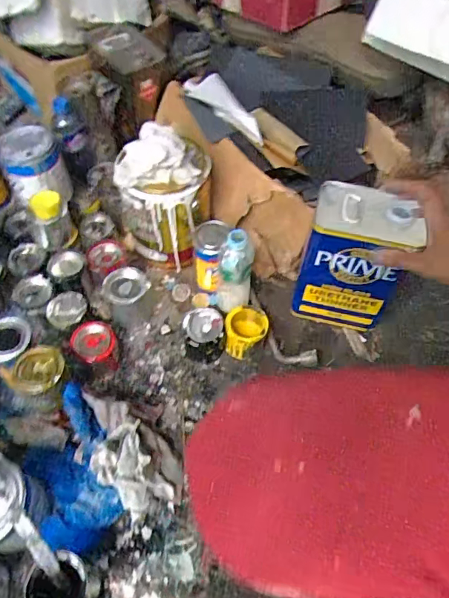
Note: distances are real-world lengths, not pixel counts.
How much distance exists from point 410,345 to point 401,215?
26.6 cm

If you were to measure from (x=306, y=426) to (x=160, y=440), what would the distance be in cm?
41.8

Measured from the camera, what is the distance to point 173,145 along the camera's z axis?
0.751 m

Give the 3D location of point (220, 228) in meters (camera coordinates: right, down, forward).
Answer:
(-0.008, -0.125, 0.811)

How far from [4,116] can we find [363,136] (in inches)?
34.70

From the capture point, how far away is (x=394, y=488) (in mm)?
325

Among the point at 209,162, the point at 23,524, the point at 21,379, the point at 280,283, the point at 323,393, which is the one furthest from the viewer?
the point at 280,283

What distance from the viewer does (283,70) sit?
3.347 ft

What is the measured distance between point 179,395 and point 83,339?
18.9cm

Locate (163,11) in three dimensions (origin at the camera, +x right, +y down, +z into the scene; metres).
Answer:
(-0.140, -0.660, 1.057)

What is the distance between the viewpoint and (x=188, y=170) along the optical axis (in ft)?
2.534

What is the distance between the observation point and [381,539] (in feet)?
1.023

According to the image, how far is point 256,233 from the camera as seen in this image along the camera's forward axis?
0.873 m

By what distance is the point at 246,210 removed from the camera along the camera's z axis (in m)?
0.843

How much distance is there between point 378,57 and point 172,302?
2.118 feet

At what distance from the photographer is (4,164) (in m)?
0.798

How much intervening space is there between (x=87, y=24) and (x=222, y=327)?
0.644m

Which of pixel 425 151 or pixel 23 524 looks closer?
pixel 23 524

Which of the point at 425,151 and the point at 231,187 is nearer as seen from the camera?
the point at 231,187

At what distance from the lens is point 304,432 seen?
1.149 feet

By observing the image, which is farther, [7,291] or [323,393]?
[7,291]

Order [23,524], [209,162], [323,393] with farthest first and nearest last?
1. [209,162]
2. [23,524]
3. [323,393]

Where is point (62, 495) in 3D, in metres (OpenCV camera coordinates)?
(-0.232, 0.282, 0.645)
